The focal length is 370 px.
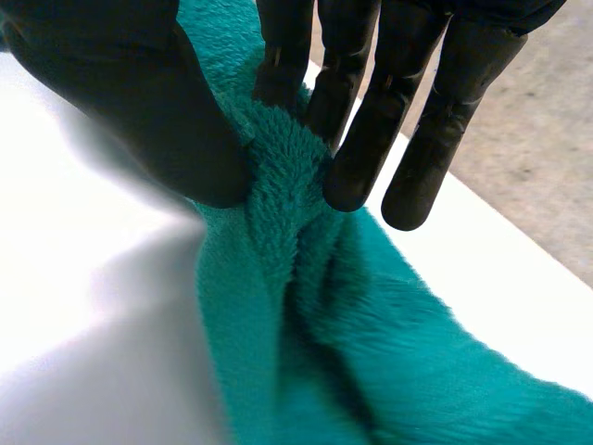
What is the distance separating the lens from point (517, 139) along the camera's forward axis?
58.4 centimetres

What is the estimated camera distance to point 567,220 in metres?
0.563

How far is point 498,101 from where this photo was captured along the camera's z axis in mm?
590

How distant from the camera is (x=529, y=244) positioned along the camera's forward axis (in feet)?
1.816

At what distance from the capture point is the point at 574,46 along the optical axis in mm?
525

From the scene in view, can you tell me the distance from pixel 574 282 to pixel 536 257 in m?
0.068

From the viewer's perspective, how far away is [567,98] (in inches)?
21.22

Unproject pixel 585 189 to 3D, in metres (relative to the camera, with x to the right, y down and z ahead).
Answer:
(0.440, -0.045, 0.545)

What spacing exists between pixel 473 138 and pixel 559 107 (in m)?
0.125

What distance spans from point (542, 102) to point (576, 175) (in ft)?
0.404

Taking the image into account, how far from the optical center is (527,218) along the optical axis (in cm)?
59.4

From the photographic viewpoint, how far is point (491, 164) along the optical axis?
0.612 meters

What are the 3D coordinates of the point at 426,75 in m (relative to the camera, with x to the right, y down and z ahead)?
(0.237, -0.255, 0.644)

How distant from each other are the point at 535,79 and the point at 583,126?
0.326ft

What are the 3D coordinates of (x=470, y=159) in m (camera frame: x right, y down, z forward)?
(0.307, -0.103, 0.629)

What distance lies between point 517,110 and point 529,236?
206mm

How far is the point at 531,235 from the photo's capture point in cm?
59.5
